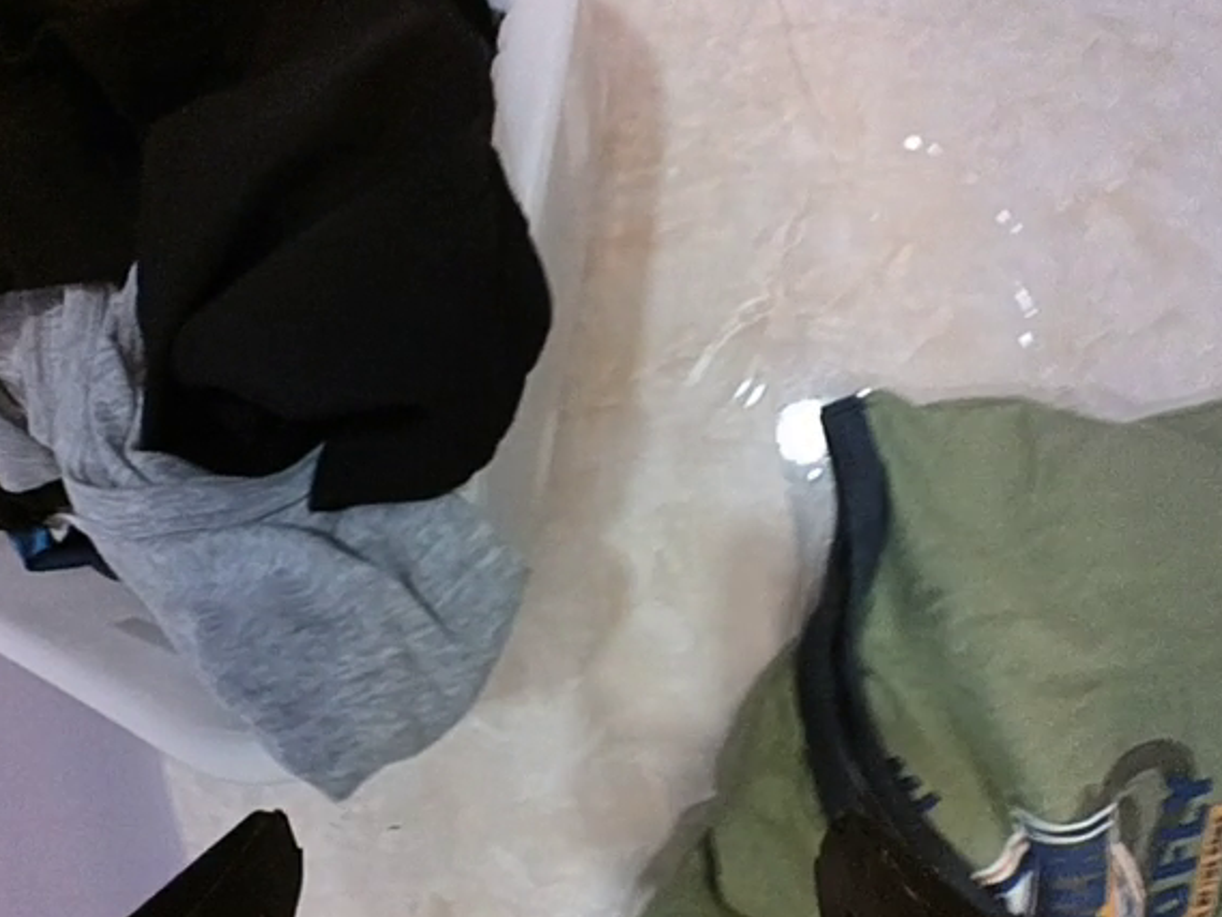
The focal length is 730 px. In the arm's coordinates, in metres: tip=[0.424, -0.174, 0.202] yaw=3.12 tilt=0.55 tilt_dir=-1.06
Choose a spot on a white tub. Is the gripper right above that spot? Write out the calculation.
White tub: pixel (71, 628)
Spot straight below the gripper: (707, 634)
Offset right in the picture ≈ -0.218 m
Offset up in the picture ≈ 0.001 m
Picture right, in the arm's axes = (cos(yaw), sin(yaw)) = (cos(3.12), sin(3.12)) = (-1.000, 0.022)
Picture up, in the arm's axes = (-sin(yaw), cos(yaw)) = (-0.022, -1.000)
Move = offset right × picture right + offset up × picture up = -0.218 × (-1.000, 0.022) + 0.001 × (-0.022, -1.000) = (0.218, -0.006) m
New position = tip + move = (0.424, -0.174) + (0.218, -0.006) = (0.642, -0.180) m
Length of the move = √(0.218² + (-0.006)²) = 0.218 m
Lined up (within 0.02 m)? 0.218 ≥ 0.02, so no
